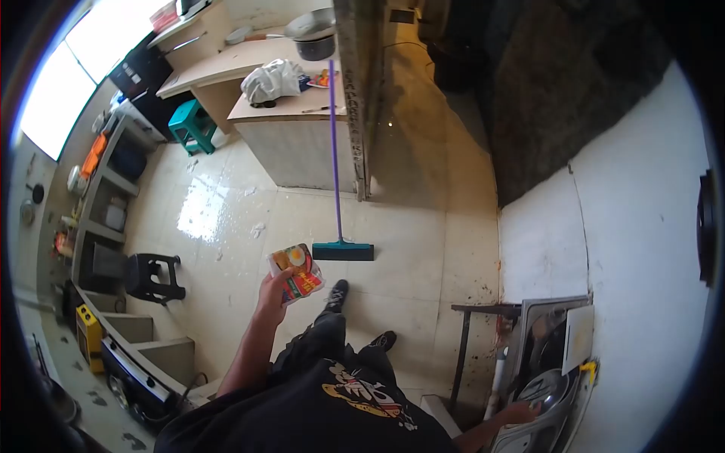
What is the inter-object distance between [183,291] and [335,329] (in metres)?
1.595

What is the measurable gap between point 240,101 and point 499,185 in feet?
5.565

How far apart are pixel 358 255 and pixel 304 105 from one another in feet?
3.005

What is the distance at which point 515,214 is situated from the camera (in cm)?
120.3

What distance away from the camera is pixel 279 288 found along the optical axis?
428 millimetres

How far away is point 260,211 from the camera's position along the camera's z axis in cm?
156.9

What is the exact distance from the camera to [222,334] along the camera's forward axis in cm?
135.1

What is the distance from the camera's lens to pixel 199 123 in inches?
58.72

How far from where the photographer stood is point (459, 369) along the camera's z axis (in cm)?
101.1

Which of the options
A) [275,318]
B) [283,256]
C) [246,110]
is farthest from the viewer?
[246,110]

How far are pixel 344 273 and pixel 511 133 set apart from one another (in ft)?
4.816

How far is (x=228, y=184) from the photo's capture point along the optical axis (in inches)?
63.83

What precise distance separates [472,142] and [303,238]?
146.8cm

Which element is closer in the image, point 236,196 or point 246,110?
point 246,110

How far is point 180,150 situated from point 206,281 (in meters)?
1.339

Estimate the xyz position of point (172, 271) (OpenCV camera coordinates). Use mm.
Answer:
(-1542, 345, 1388)

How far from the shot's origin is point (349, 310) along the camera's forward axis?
1330 mm

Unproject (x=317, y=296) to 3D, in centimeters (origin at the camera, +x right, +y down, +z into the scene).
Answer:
(-26.9, 39.6, 132.1)

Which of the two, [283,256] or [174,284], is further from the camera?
[174,284]

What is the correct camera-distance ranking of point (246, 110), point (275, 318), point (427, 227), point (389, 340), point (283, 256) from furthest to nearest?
point (427, 227) → point (389, 340) → point (246, 110) → point (283, 256) → point (275, 318)

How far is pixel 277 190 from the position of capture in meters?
1.598

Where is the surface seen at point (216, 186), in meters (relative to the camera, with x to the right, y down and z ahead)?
(-1.228, -0.356, 1.648)
